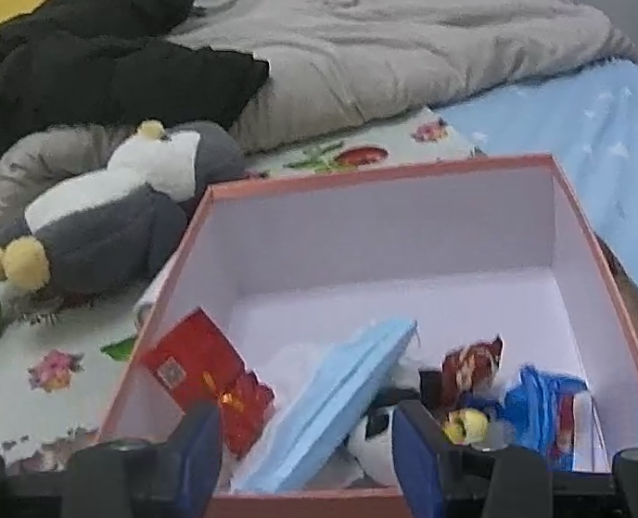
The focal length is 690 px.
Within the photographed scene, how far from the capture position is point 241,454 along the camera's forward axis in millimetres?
456

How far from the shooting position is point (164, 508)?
9.7cm

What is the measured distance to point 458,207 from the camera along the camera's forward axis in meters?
0.594

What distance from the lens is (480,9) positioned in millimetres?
1124

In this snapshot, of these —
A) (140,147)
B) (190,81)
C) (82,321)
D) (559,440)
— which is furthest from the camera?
(190,81)

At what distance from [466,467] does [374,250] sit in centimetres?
52.0

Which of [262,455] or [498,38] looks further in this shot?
[498,38]

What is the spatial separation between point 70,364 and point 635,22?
213.8 centimetres

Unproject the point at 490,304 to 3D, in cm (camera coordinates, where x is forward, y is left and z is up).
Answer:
(59.1, -15.0, -4.0)

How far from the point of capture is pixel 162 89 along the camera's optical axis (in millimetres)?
811

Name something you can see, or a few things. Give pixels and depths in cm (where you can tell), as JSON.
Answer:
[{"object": "red packet", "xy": [196, 364], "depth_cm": 44.9}, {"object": "grey duvet", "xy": [387, 41], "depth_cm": 101.9}, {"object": "grey penguin plush", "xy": [108, 216], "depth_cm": 64.8}, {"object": "pink open box", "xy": [387, 183], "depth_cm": 58.9}, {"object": "small panda toy", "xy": [374, 435]}, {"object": "blue face mask", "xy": [337, 392], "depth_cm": 43.0}]

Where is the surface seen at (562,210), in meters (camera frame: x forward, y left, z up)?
(0.543, -0.201, 0.040)

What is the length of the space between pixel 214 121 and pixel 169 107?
6.0 cm

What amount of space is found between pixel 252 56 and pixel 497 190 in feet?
1.379

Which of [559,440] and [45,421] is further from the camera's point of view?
[45,421]

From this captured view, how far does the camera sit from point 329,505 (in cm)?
30.9

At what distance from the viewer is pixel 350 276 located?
2.114ft

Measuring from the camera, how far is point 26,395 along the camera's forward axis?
58.8 centimetres
